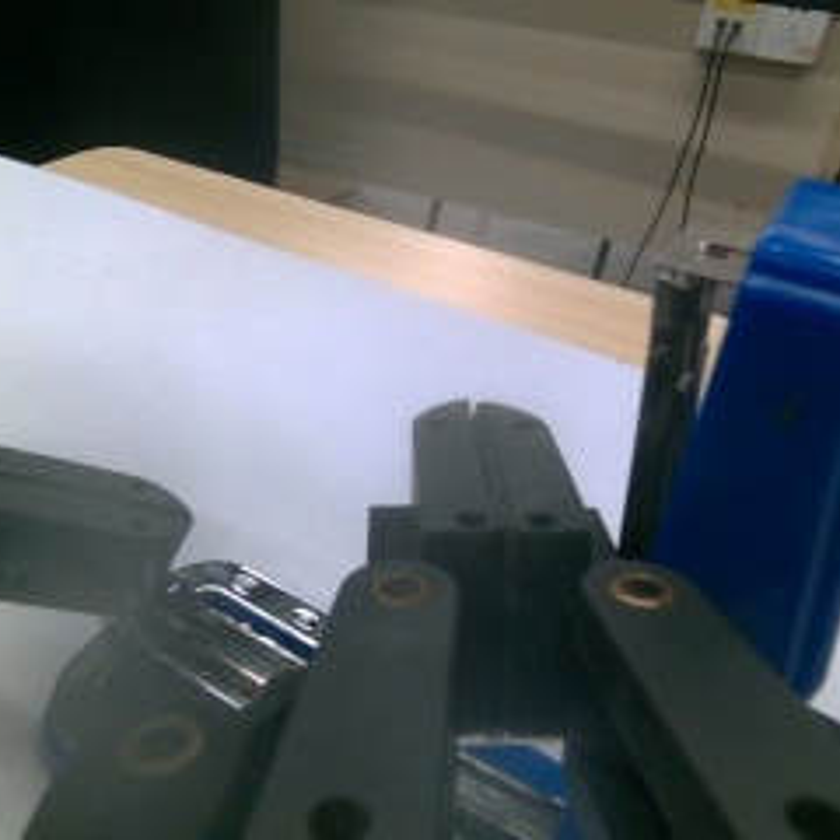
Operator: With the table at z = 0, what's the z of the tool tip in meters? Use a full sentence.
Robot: To bring its tips level with the table, the hand must descend 0.082 m.
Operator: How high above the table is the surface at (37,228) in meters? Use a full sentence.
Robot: Measured up from the table, the surface at (37,228) is at 0.000 m.
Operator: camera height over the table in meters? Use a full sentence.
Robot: The lens's height over the table is 0.156 m.
